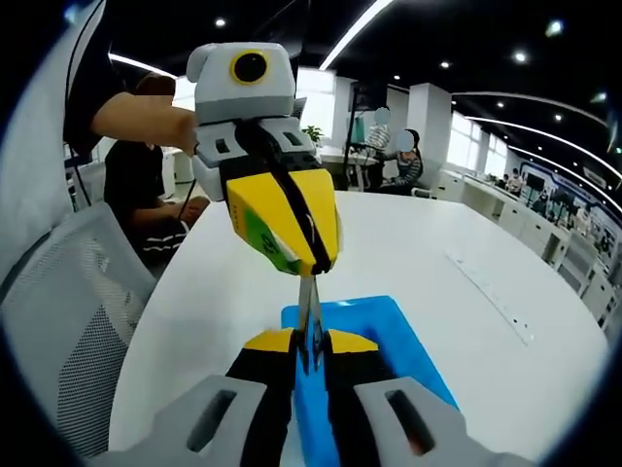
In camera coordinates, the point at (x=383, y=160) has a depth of 223.6 centimetres.
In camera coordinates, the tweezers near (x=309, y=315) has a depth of 9.4 centimetres.
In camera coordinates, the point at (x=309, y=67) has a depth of 325.5 centimetres.
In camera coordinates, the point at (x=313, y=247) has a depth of 7.8 centimetres.
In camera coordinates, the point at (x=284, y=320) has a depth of 17.8 centimetres.
